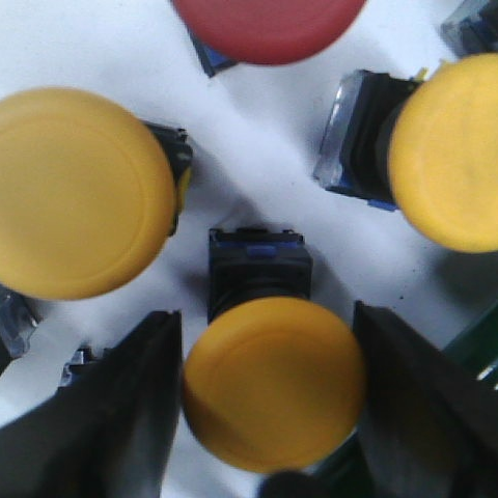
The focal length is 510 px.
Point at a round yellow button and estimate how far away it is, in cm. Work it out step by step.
Pixel: (276, 368)
Edge pixels: (185, 385), (365, 385)
Span in the image = 365 - 185 = 180 px
Actual span ≈ 3.8 cm
Depth = focal length * actual span / span in the image = 510 * 3.8 / 180 = 10.8 cm
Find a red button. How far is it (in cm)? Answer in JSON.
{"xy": [257, 31], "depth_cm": 8.7}
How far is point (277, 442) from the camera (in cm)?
10.4
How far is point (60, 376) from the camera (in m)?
0.173
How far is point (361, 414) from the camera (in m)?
0.114
